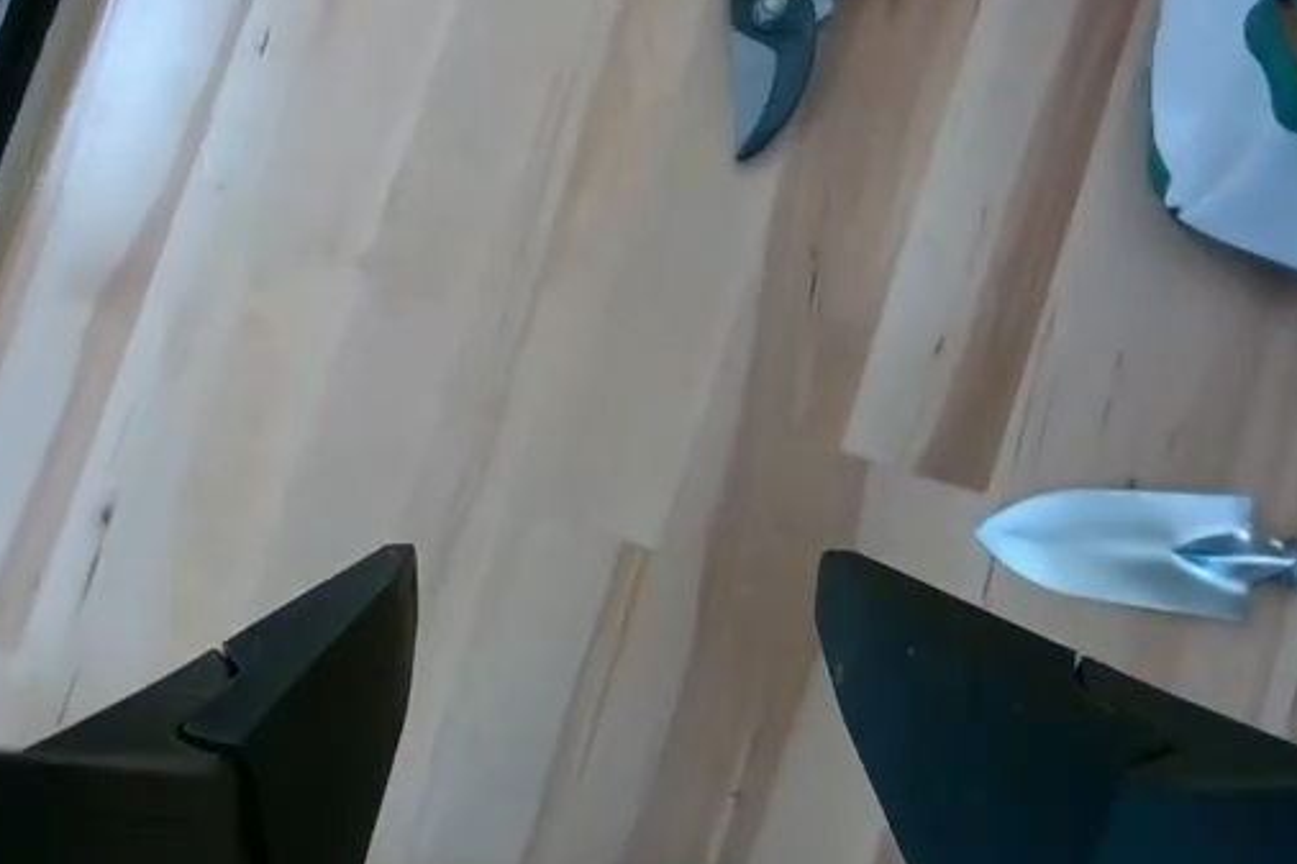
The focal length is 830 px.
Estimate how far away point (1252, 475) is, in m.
0.233
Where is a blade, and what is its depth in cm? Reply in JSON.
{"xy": [1085, 539], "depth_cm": 23.9}
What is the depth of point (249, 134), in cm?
32.8
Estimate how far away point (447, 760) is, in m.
0.278
